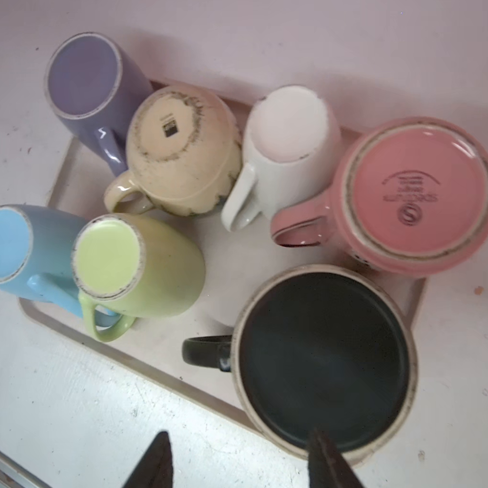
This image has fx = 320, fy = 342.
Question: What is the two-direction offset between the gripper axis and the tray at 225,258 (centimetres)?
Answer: 0.6 cm left / 4.8 cm down

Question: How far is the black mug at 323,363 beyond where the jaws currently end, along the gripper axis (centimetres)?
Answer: 7.5 cm

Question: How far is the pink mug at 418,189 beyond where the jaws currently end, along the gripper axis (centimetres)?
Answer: 11.3 cm

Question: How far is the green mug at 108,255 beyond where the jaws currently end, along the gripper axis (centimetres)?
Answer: 14.3 cm

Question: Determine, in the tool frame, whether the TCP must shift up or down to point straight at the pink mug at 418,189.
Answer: up

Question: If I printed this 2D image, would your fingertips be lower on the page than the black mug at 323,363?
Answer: yes

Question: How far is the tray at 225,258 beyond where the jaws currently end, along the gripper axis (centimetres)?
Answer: 22.1 cm

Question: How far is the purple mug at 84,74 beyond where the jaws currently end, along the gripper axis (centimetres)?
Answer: 24.8 cm

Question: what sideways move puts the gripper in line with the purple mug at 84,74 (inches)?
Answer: 4.8 in left

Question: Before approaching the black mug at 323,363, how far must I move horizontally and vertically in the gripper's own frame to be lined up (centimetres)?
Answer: 5.2 cm right / 3.9 cm down

